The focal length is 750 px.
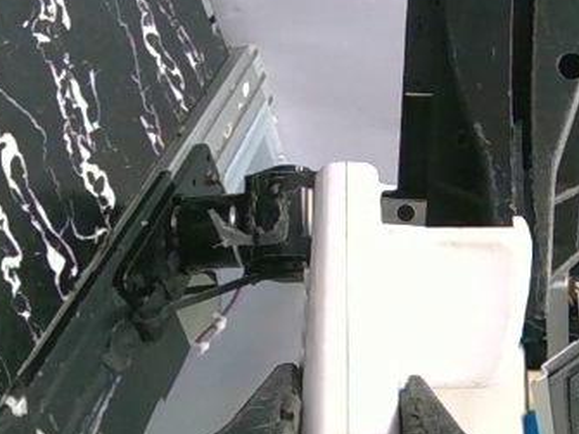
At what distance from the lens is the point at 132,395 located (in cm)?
56.2

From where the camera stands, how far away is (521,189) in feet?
0.635

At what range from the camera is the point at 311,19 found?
2.665 ft

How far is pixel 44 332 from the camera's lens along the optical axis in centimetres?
47.8

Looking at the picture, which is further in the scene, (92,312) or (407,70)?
(92,312)

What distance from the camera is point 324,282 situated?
0.145 m

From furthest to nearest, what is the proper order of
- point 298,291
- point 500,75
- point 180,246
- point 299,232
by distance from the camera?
point 298,291 > point 180,246 > point 299,232 > point 500,75

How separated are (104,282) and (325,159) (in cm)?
43.6

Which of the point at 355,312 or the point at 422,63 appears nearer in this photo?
the point at 355,312

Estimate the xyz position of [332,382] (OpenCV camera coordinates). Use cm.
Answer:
(0.7, 2.7, 12.0)

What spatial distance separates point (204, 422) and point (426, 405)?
582mm

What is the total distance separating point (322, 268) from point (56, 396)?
38.3 cm

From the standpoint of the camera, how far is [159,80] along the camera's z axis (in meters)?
0.658

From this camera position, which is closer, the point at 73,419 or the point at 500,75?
the point at 500,75

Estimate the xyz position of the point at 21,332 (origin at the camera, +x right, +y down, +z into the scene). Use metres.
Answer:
(-0.159, 0.070, 0.460)

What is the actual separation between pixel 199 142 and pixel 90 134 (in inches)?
6.53

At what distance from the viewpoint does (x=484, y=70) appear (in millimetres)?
220

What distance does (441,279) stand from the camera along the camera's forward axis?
164mm

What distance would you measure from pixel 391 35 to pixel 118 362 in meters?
0.451

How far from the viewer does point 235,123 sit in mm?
791

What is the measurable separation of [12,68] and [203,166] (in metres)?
0.240

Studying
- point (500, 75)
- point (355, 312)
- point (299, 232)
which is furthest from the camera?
point (299, 232)

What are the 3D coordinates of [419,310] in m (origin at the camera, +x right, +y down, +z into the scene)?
(0.029, 0.021, 0.163)
